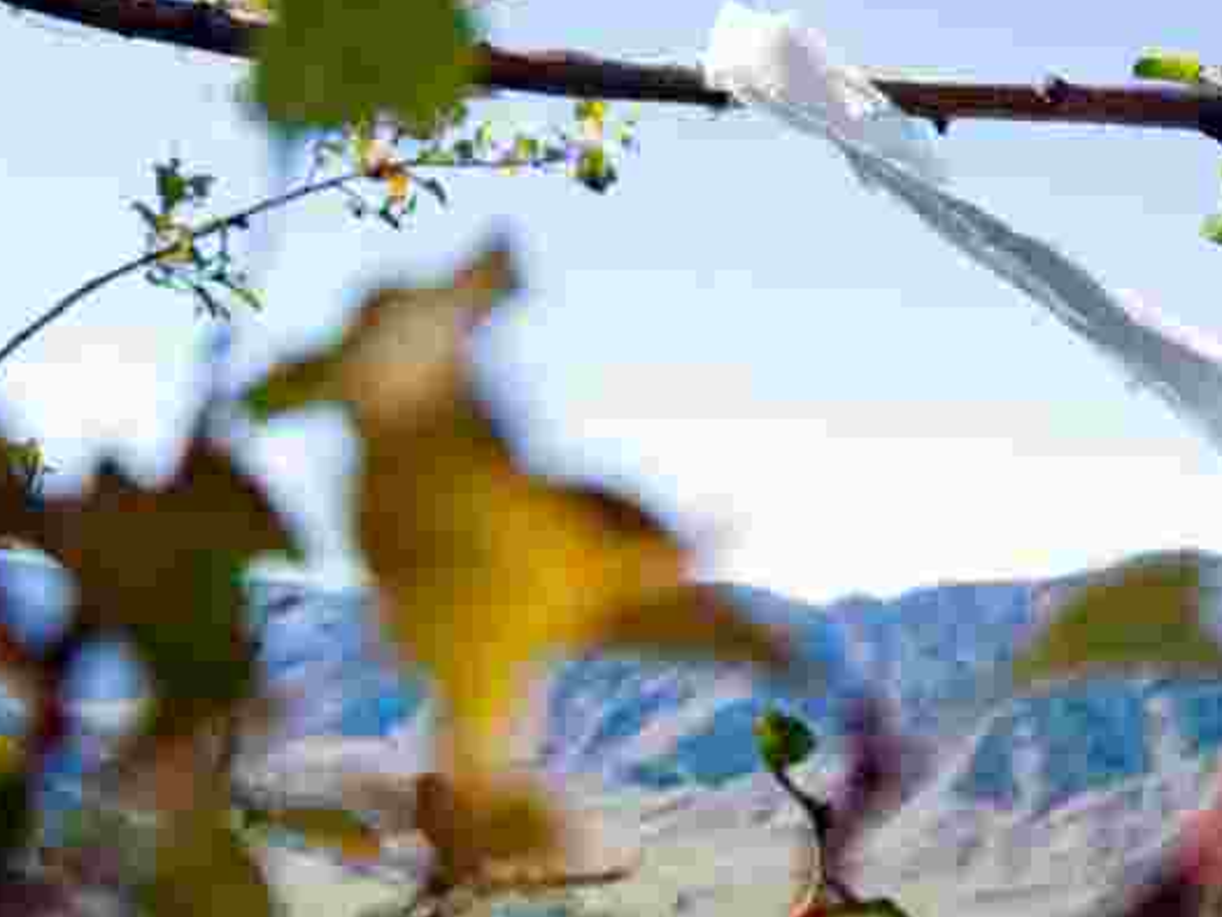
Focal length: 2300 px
Question: Which is nearer to us in this shot, the blurred leaf @ (487, 522) or the white ribbon @ (1006, 252)?
Answer: The blurred leaf

